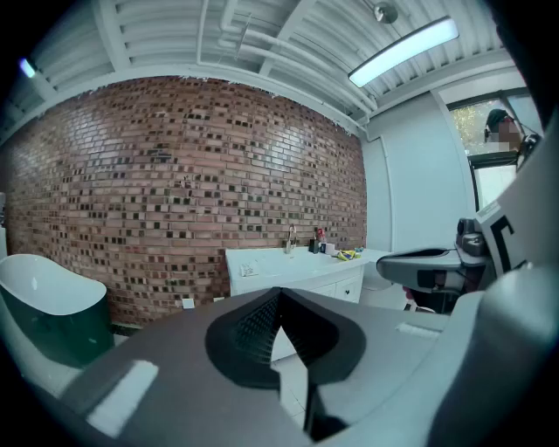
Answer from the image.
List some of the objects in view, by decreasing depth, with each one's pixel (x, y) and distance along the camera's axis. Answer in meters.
- white toilet: [376, 291]; 1.120 m
- metal faucet: [290, 244]; 1.103 m
- yellow cloth: [342, 255]; 0.938 m
- white wall outlet: [187, 303]; 0.801 m
- white soap dish: [247, 269]; 0.584 m

